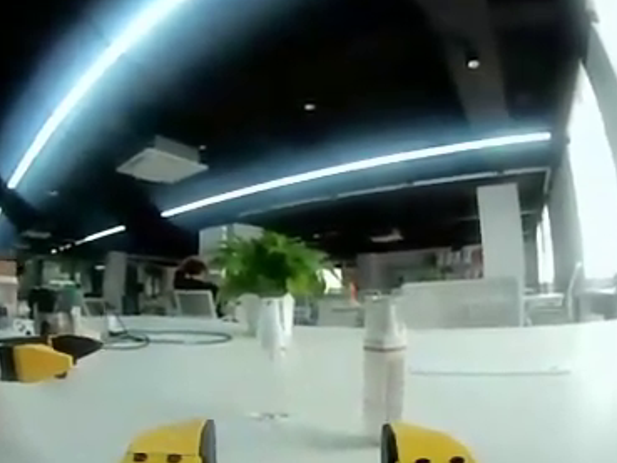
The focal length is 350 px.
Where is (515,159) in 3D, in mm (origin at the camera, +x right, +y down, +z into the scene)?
(2795, -1020, 4174)

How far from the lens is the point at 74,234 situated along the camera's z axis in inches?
206.66

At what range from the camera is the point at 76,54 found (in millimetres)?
2200

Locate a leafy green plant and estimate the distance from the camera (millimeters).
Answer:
[268, 263], 962 millimeters

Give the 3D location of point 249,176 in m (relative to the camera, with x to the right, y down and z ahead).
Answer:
(-0.770, -0.734, 4.631)

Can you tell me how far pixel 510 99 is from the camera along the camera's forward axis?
3.02 metres

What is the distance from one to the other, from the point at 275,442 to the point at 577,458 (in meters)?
0.24

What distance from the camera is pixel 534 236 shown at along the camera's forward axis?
4.85 meters

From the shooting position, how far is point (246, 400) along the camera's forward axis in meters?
0.38

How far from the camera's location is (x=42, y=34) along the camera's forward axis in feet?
6.23

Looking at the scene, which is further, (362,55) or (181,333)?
(362,55)

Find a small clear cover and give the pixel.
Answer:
[270, 346]

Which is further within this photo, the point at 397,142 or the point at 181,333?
the point at 397,142

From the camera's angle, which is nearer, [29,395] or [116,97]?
[29,395]

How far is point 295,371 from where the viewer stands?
1.775 ft

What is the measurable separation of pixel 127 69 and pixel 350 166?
107.75 inches

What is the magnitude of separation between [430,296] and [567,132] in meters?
3.62

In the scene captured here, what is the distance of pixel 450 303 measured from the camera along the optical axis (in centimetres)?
116.1

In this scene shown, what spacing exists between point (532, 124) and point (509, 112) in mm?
439
